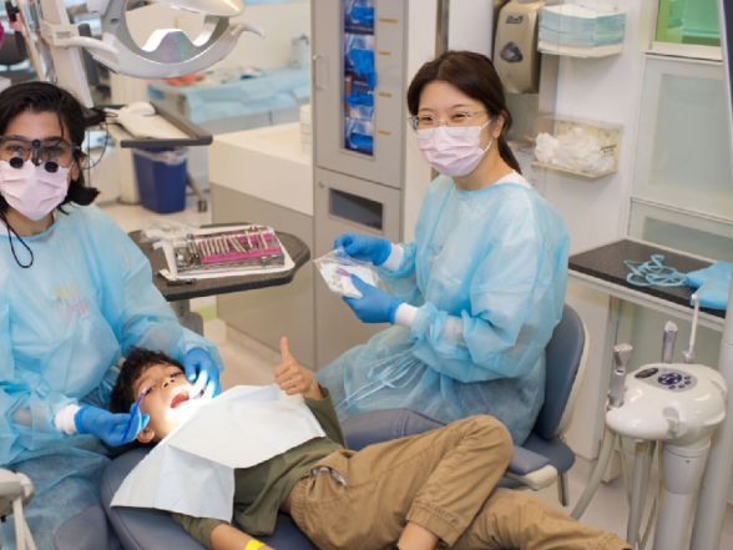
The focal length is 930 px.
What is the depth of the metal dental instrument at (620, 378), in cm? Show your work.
Opposite edges: (623, 343), (612, 407)
True size: about 12.7 cm
Size in the image = sqrt((623 - 612)^2 + (407 - 343)^2) = 65 px
Distance from the camera = focal length * true size / size in the image = 930 * 12.7 / 65 = 181.7 cm
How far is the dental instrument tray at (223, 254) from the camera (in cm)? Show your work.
Opposite edges: (172, 257), (285, 249)
True size: about 32.3 cm
Size in the image = sqrt((285 - 172)^2 + (257 - 249)^2) = 113 px
Distance from the camera = focal length * true size / size in the image = 930 * 32.3 / 113 = 265.8 cm
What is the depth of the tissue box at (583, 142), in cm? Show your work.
Opposite edges: (533, 141), (619, 153)
True size: about 25.0 cm
Size in the image = sqrt((619 - 533)^2 + (153 - 141)^2) = 87 px
Distance from the camera = focal length * true size / size in the image = 930 * 25.0 / 87 = 267.2 cm
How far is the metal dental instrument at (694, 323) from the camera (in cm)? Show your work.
Opposite edges: (697, 293), (687, 363)
True size: about 14.9 cm
Size in the image = sqrt((697 - 687)^2 + (363 - 293)^2) = 71 px
Distance from the camera = focal length * true size / size in the image = 930 * 14.9 / 71 = 195.2 cm
